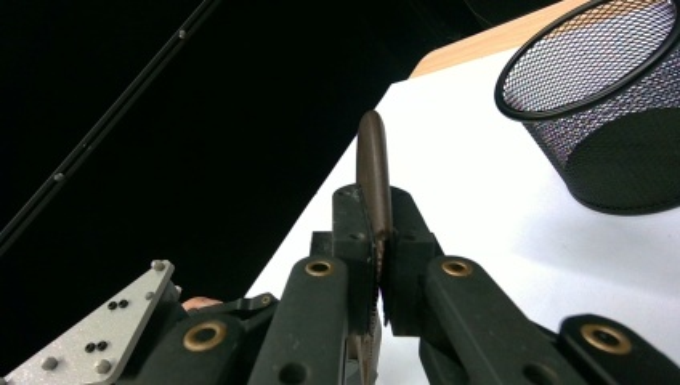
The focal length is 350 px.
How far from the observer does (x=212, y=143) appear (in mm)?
1158

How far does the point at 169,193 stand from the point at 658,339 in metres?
1.170

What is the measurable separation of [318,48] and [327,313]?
1402 millimetres

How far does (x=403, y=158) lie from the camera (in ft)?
1.469

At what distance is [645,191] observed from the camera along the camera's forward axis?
19.5 cm

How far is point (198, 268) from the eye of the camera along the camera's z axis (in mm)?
1175

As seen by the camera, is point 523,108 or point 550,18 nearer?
point 523,108

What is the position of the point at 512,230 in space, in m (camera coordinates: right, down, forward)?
(0.133, 0.029, 0.266)

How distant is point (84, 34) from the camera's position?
0.954m

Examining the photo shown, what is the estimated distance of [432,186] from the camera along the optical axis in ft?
1.214

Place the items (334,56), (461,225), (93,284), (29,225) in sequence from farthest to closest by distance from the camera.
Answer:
(334,56) > (93,284) > (29,225) > (461,225)

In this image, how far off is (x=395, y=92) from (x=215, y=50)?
786mm

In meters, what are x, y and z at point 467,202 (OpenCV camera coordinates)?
(0.117, 0.010, 0.318)

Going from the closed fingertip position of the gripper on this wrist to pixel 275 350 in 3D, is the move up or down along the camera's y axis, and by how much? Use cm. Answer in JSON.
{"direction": "down", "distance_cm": 1.7}

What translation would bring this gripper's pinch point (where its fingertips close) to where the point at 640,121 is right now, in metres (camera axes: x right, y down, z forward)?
(0.136, -0.041, 0.054)

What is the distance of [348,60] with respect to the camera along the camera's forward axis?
1.420 m

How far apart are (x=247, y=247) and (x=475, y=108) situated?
40.73 inches

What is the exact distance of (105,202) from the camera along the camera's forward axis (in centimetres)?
101.9

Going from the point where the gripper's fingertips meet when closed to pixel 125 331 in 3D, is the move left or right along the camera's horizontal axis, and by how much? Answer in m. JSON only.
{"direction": "left", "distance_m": 0.113}

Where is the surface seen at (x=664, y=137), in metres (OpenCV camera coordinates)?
(0.163, -0.027, 0.173)

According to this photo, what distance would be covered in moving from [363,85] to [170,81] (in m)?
0.746

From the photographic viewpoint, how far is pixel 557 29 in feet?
0.699

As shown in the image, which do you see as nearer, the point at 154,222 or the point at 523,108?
the point at 523,108

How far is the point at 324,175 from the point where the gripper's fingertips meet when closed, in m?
1.297

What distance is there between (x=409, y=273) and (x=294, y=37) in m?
1.348

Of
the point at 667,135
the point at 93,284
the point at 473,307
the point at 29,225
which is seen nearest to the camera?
the point at 473,307

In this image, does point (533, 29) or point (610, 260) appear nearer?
point (610, 260)
